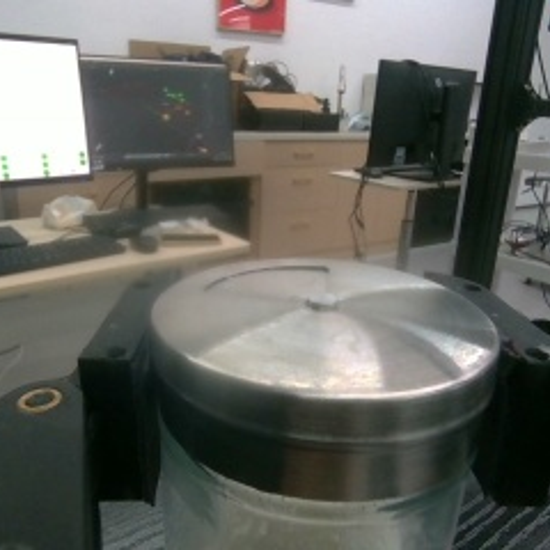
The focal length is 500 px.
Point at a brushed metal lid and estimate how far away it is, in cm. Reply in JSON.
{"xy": [326, 356], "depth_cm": 7.2}
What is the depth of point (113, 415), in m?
0.073
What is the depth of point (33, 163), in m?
1.261
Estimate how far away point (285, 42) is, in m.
3.095
